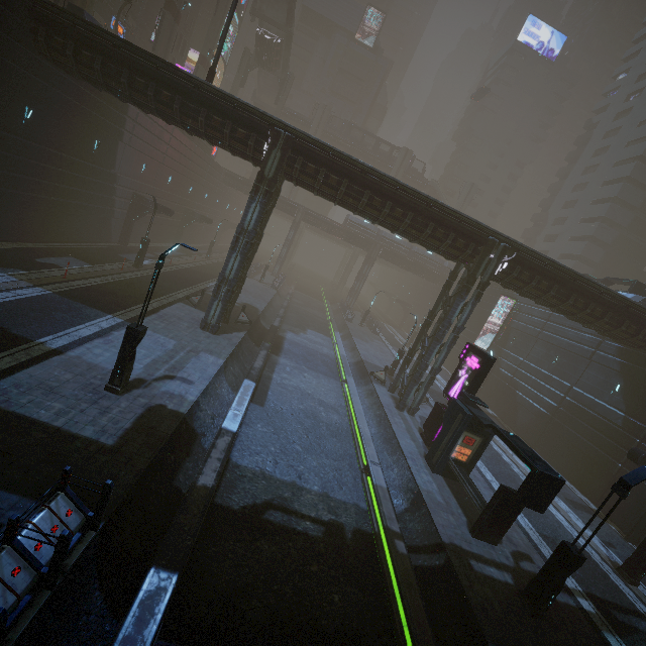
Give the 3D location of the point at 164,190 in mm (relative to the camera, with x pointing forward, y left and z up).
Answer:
(34750, 17104, 14280)

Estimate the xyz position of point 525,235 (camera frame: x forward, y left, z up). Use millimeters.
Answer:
(62719, -39297, 16954)

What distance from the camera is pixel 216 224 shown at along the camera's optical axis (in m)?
55.8

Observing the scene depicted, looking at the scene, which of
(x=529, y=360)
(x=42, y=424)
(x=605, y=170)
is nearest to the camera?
(x=42, y=424)

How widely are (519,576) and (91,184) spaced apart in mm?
32758

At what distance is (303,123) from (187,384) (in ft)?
199

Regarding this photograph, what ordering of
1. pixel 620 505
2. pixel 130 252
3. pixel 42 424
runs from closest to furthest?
pixel 42 424 → pixel 620 505 → pixel 130 252

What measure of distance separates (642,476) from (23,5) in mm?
29997

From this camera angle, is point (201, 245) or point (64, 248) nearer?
point (64, 248)

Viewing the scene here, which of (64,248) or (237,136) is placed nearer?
(237,136)

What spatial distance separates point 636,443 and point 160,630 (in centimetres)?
2609

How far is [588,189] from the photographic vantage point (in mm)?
51938

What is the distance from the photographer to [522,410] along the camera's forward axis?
95.1 ft

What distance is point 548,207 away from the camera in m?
60.2

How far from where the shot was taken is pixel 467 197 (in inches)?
2413

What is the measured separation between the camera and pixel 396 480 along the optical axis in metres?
14.8

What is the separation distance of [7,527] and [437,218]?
1936cm

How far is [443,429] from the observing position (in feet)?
52.5

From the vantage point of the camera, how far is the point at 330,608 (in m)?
8.62

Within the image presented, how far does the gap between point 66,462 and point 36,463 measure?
1.83ft

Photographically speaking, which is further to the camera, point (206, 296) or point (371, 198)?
point (206, 296)

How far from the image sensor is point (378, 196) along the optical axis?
18.0 m

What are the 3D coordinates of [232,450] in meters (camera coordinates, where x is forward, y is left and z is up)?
(12.60, 3.52, -4.98)
